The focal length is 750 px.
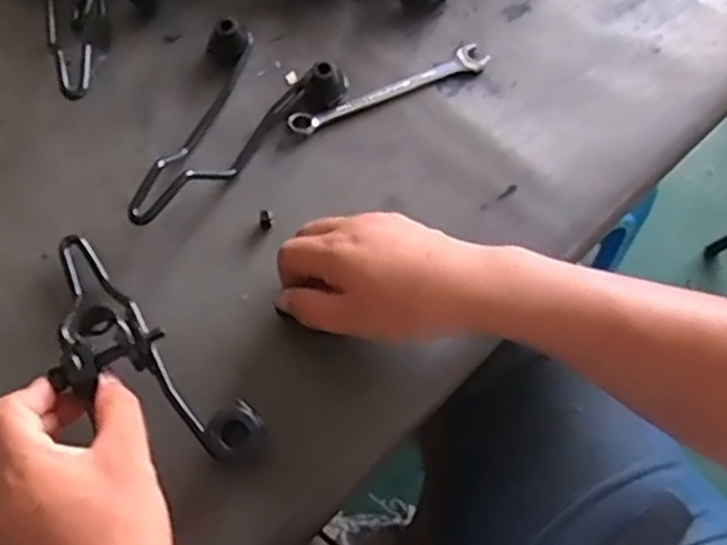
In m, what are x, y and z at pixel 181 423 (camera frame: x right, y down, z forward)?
(-0.109, 0.088, 0.446)

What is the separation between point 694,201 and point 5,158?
126.0 centimetres

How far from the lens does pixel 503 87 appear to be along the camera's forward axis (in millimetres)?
593

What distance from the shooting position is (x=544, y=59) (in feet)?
2.008

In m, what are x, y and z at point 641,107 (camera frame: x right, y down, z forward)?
(0.218, -0.133, 0.600)

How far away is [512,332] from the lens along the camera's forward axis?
1.423ft

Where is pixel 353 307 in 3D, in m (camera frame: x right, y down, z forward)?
(-0.007, 0.018, 0.440)

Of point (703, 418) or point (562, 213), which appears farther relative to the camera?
point (562, 213)

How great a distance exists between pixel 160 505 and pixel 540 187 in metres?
0.339

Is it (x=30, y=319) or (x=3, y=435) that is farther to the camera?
(x=30, y=319)

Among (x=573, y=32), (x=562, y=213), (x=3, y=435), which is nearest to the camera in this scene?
(x=3, y=435)

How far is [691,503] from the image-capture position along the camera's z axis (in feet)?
1.918

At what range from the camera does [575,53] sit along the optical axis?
0.619 metres

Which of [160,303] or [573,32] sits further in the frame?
[573,32]

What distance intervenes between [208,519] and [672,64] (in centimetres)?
49.1

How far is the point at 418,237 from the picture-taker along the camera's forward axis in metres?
0.458

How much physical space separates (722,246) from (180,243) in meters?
1.117

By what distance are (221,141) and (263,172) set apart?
4.7 cm

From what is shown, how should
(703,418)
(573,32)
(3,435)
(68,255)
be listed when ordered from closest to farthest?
(3,435), (703,418), (68,255), (573,32)

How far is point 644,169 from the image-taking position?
58.3cm

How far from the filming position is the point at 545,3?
63.3cm

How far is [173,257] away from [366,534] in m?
0.548

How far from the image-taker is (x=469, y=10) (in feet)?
2.037
